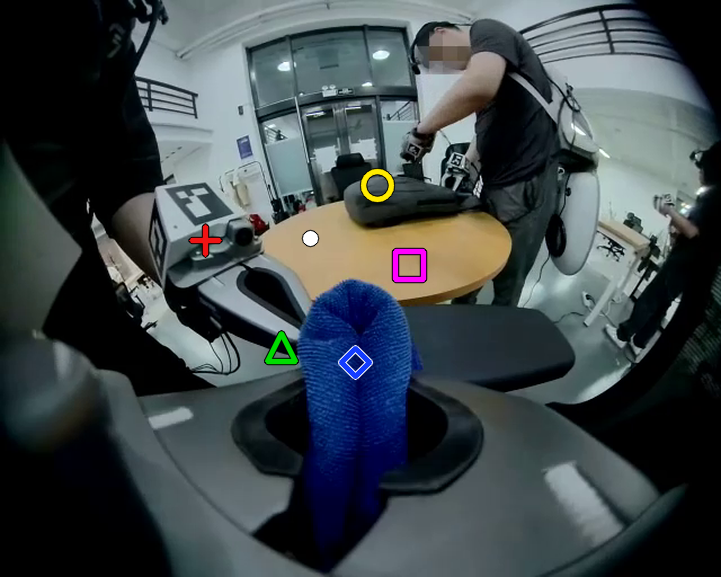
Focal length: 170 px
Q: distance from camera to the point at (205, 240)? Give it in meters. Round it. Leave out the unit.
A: 0.12
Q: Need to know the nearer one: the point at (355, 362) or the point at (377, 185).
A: point at (355, 362)
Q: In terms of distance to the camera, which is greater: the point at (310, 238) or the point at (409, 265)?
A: point at (310, 238)
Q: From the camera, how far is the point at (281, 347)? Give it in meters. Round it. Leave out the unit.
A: 0.12
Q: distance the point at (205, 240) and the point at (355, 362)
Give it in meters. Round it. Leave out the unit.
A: 0.16
